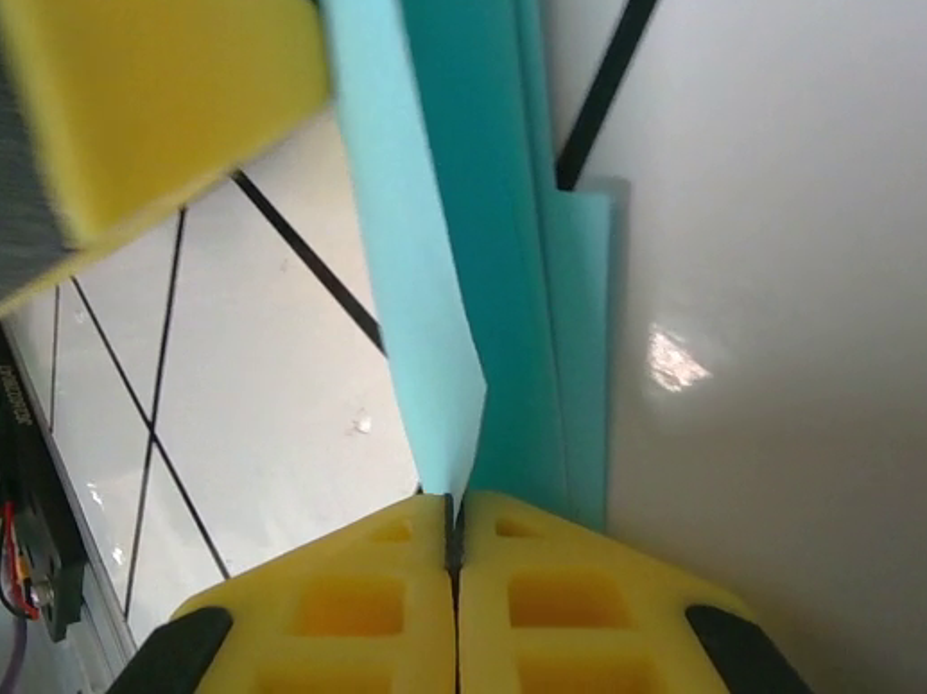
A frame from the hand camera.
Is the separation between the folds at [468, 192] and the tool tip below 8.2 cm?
Yes.
